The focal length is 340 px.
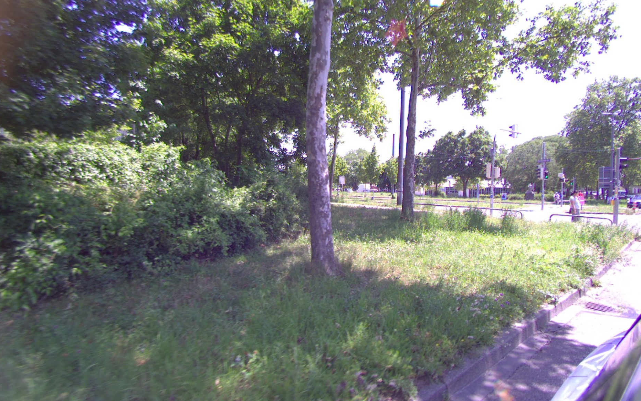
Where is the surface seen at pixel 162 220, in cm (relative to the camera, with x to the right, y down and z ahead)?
(-241, 29, 518)

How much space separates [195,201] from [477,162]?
58338 mm

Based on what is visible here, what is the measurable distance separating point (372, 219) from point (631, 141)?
5107 cm

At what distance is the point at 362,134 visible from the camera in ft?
104

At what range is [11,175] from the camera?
711cm

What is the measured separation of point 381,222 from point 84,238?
938 centimetres

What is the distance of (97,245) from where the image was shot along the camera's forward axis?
4.48 m

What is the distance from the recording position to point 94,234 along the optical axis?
4727mm

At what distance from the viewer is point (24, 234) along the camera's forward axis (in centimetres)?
411

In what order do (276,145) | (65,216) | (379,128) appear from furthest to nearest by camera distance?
(276,145), (379,128), (65,216)

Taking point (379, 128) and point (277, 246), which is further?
point (379, 128)

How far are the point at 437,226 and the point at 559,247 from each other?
3.03 m

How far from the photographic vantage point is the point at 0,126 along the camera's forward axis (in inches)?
162

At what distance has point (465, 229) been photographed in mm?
9689

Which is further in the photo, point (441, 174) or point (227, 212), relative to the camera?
point (441, 174)

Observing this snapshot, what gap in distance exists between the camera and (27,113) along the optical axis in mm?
3693

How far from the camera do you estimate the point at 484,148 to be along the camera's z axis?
57.1 metres

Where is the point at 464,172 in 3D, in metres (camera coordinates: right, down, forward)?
(24.11, -4.50, 57.20)

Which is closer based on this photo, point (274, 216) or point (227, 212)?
point (227, 212)

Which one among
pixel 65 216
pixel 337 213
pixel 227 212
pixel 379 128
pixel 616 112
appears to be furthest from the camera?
pixel 616 112

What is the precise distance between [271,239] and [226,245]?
1417mm

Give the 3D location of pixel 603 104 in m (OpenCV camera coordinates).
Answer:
(41.78, -13.57, 50.56)

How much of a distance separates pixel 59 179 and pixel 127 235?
3.40 m
